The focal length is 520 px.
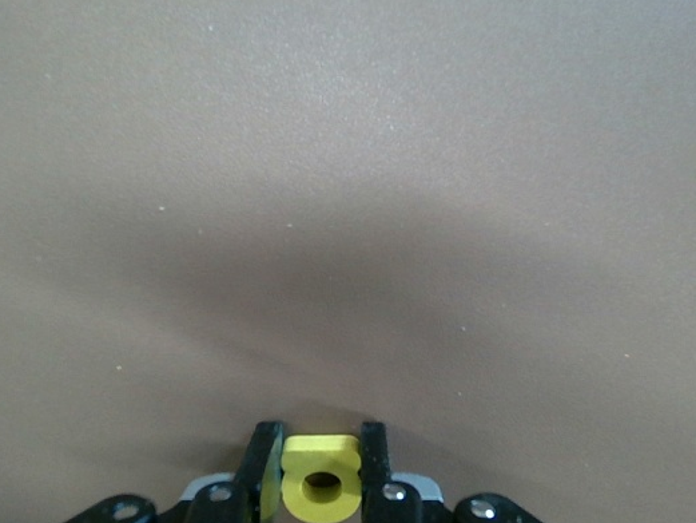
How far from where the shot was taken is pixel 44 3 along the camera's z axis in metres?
0.139

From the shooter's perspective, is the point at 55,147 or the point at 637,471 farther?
the point at 637,471

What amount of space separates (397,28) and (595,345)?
112mm

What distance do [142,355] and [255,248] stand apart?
4.8cm

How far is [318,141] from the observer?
14.7 cm

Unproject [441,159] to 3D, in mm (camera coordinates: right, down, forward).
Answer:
(27, -29, 149)

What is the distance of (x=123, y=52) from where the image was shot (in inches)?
5.59

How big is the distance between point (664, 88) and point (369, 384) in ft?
0.404

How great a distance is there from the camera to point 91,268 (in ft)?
0.497

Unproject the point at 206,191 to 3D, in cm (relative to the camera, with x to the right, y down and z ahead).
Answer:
(-4.1, -2.0, 14.9)

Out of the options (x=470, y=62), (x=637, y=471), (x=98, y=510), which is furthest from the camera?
(x=637, y=471)

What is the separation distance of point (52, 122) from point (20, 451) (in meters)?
0.101

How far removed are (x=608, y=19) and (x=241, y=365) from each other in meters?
0.147

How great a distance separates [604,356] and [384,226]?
8.0cm

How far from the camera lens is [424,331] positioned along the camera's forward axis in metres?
0.157

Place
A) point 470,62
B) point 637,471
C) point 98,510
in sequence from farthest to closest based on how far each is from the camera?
point 637,471
point 470,62
point 98,510

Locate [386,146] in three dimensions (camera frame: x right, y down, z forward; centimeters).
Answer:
(1.1, -3.3, 14.8)

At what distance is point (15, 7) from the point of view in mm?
139

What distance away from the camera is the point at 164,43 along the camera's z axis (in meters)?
0.142

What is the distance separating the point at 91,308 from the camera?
153mm

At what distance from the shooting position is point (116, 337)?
0.508 ft

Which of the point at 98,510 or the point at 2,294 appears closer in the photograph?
the point at 98,510
